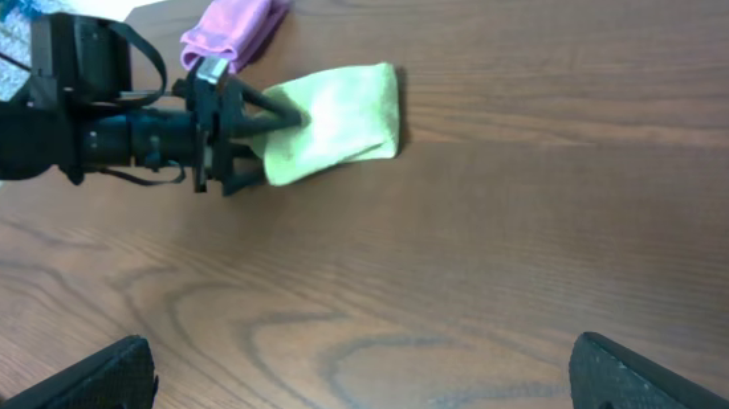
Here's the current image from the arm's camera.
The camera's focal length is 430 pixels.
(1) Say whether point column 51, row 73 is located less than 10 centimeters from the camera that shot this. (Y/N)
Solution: N
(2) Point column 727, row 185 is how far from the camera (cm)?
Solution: 29.0 centimeters
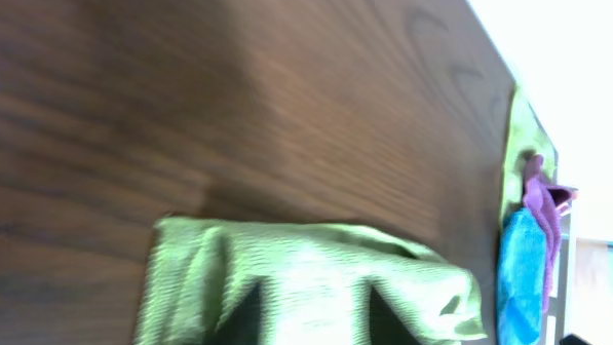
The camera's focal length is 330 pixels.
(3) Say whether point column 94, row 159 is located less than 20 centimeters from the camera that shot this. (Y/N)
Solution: Y
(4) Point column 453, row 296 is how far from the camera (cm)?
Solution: 30.5 centimeters
